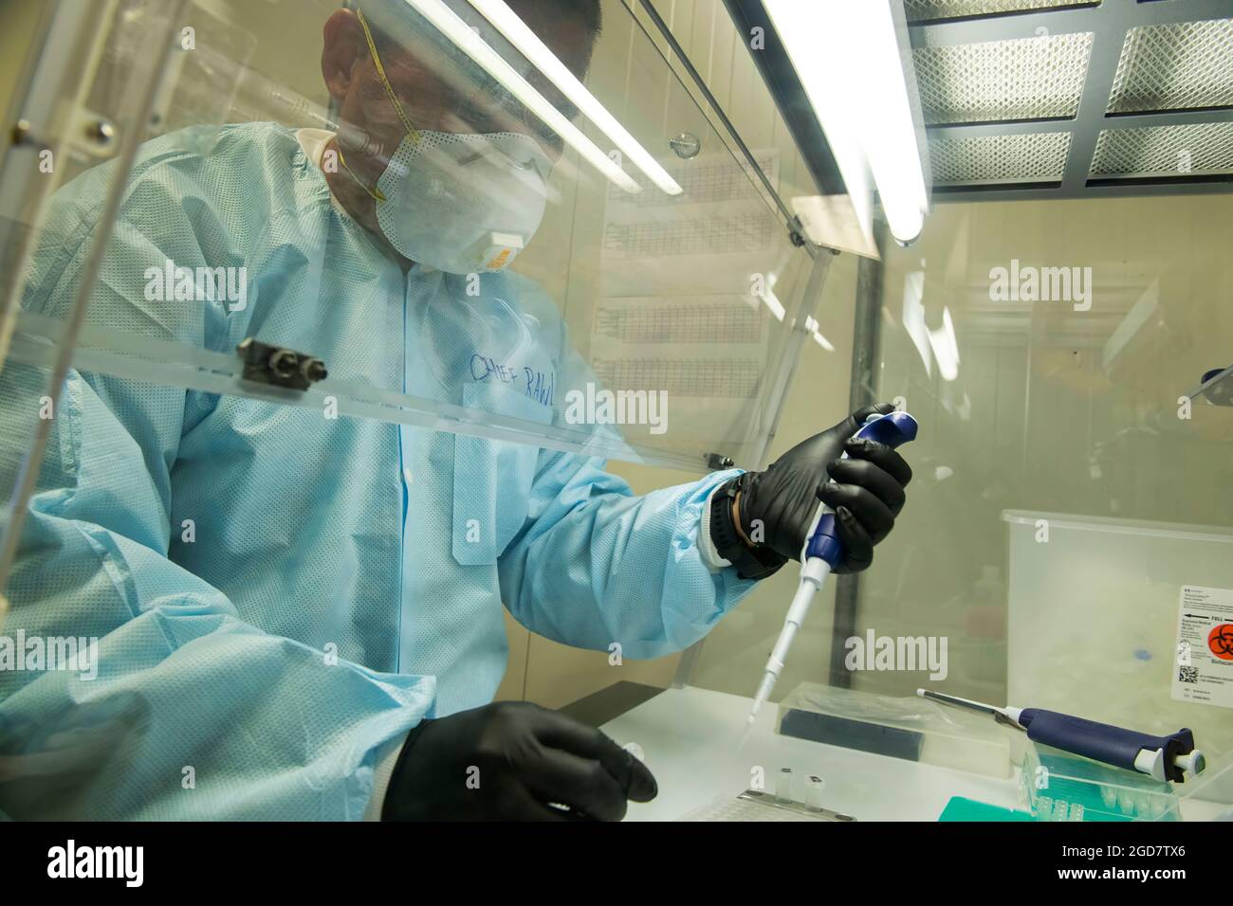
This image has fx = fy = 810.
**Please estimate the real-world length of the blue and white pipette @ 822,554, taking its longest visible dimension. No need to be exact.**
0.28 metres

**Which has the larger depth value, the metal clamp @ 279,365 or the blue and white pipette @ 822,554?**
the blue and white pipette

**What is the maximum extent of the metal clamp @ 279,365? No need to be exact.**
0.05 metres

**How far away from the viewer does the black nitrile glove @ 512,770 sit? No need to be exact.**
0.48 metres

